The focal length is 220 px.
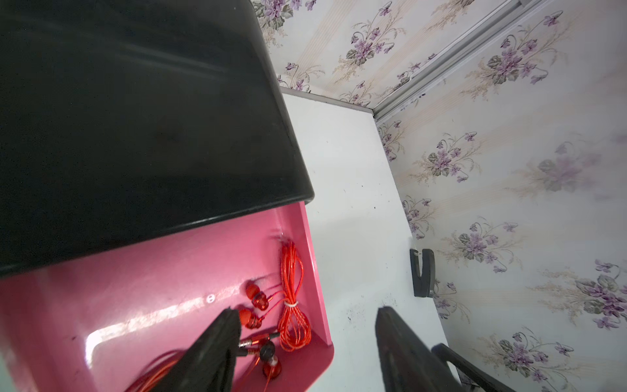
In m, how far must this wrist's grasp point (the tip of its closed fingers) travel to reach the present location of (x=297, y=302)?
0.130

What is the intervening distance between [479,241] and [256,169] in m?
0.604

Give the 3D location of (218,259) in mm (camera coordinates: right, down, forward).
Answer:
(-71, 48, 173)

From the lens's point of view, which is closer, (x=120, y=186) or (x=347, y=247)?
(x=120, y=186)

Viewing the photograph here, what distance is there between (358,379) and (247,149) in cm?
39.7

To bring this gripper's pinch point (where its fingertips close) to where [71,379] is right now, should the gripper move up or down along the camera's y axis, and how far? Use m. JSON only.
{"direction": "down", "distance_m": 0.043}

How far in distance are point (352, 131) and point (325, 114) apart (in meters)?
0.088

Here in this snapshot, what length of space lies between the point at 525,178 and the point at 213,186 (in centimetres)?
61.4

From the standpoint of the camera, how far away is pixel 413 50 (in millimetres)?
508

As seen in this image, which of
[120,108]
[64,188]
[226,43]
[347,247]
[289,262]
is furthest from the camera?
[347,247]

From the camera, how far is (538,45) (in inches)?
17.07

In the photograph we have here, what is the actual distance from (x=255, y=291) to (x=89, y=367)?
0.102 metres

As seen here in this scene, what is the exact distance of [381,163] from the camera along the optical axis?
0.596 m

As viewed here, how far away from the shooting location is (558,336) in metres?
0.442

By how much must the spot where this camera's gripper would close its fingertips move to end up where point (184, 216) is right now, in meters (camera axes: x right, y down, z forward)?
(-0.069, -0.039, 0.026)

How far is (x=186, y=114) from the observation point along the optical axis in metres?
0.137

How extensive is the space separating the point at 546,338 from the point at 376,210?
418 mm

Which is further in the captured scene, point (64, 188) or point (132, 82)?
point (132, 82)

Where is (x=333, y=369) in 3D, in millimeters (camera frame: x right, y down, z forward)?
(37, 256, 341)

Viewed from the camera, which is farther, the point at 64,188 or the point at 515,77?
the point at 515,77

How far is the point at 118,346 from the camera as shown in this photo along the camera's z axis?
133 mm

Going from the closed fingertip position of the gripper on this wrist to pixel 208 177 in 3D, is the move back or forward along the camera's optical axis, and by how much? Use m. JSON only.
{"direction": "forward", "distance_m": 0.039}

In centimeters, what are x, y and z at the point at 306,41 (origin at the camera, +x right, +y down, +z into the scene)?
(-0.5, -26.5, 41.1)

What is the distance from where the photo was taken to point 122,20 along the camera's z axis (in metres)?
0.131

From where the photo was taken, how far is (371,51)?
480 millimetres

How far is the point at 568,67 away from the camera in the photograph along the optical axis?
0.407 metres

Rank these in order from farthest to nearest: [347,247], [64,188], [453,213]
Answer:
[453,213]
[347,247]
[64,188]
